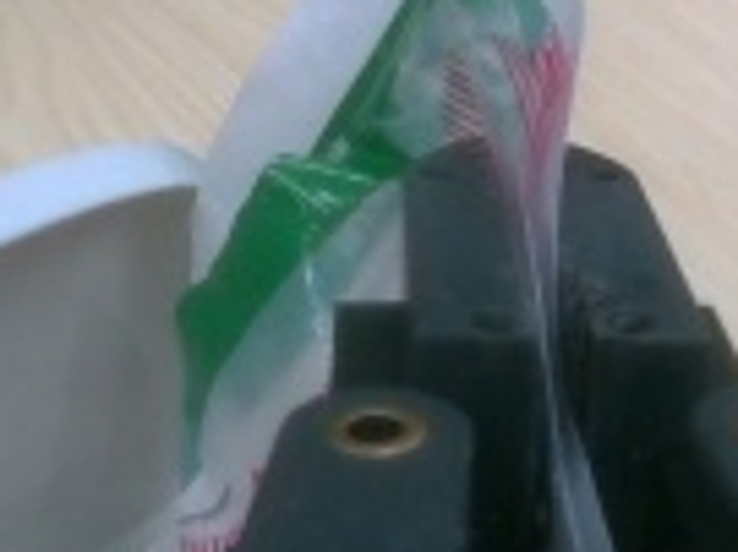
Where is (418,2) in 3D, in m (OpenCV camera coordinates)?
(0.005, -0.029, 0.123)

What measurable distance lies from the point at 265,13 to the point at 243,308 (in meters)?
0.35

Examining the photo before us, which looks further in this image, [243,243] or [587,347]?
[243,243]

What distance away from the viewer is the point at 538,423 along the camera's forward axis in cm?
8.2

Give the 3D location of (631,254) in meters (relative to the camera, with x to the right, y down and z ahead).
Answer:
(0.020, -0.002, 0.091)

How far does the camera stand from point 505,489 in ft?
0.27

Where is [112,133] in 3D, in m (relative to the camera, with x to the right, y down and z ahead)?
(-0.090, -0.051, 0.419)

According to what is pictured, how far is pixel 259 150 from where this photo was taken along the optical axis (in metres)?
0.14

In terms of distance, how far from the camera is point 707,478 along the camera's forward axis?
67 mm

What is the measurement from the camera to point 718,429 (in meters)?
0.07

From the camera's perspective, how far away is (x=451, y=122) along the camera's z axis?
0.12 m

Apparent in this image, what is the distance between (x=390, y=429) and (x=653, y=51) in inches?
16.72

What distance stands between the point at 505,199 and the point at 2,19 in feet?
1.33

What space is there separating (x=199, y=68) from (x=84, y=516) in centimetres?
29.0

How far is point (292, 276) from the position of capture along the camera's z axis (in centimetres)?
13.6

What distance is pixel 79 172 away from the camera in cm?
14.3

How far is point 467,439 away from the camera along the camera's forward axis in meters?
0.07
